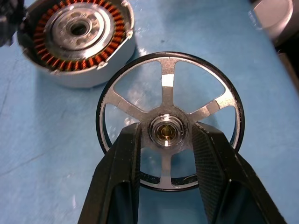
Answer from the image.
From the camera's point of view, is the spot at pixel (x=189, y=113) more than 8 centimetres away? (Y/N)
Y
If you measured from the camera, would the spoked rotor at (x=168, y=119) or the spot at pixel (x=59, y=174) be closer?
the spoked rotor at (x=168, y=119)
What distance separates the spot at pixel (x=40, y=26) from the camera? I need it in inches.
6 inches
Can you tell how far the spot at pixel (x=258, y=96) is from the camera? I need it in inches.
6 inches
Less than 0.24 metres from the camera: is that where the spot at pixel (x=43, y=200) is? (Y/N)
Y
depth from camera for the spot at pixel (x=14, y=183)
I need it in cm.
14 centimetres
